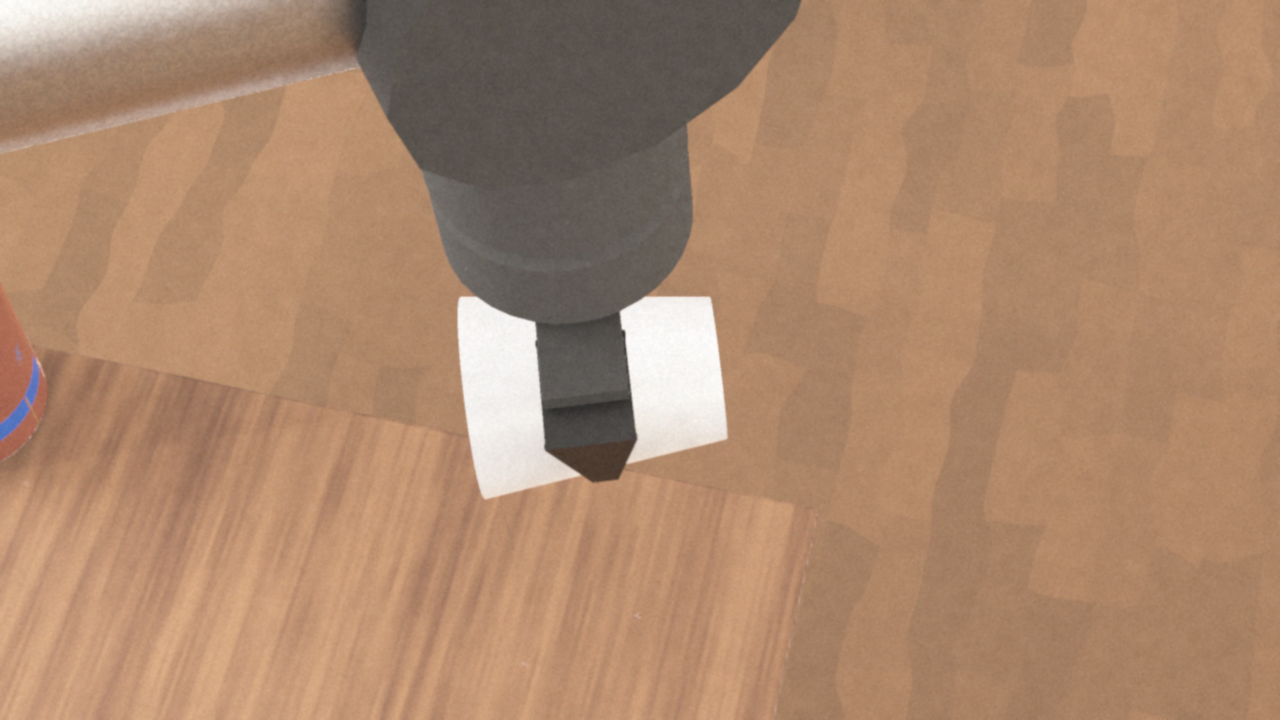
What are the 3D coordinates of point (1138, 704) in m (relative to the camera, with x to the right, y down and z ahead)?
(0.363, 0.251, 1.652)

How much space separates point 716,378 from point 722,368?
3.578 ft

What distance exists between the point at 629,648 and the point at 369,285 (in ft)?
2.940

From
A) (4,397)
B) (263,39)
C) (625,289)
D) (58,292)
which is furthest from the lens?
(58,292)

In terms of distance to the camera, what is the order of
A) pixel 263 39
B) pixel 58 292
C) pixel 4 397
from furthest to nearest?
1. pixel 58 292
2. pixel 4 397
3. pixel 263 39

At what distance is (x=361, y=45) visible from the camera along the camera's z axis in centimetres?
48.4

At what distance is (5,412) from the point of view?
995 mm

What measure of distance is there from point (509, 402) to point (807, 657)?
3.323 feet

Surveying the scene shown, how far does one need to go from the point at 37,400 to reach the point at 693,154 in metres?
0.944

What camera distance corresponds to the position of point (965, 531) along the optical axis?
1.720m

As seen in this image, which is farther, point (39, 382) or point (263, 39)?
point (39, 382)

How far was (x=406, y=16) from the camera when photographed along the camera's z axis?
461mm

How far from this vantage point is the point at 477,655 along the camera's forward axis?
3.205 ft

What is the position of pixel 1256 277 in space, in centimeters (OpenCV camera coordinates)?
(49.7, -6.7, 182.8)

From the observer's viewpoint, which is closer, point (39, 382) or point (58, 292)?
point (39, 382)

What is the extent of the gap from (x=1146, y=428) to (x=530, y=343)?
3.769 feet

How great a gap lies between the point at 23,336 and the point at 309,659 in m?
0.192

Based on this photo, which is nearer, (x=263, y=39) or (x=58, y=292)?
(x=263, y=39)

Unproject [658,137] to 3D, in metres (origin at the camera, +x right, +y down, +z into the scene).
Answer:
(0.004, -0.053, 0.536)

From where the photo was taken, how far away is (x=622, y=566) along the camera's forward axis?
0.997 metres

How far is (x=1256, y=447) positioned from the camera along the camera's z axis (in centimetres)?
175.3

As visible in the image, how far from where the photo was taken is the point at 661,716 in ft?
3.160

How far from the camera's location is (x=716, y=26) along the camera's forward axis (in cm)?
50.9
